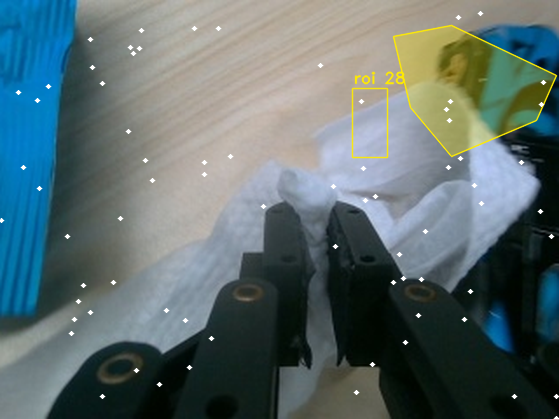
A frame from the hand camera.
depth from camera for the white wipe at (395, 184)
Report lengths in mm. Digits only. 101
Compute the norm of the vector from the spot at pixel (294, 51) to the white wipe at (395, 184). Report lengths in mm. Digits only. 69
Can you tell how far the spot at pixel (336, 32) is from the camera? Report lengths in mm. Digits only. 144
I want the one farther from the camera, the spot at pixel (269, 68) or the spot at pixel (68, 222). spot at pixel (269, 68)
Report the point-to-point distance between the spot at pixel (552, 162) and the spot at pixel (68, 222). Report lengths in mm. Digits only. 139
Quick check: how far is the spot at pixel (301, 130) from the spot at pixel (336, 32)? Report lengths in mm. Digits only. 45
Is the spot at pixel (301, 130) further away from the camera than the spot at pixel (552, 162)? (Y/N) Y.
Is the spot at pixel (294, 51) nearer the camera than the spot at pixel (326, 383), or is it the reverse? spot at pixel (326, 383)
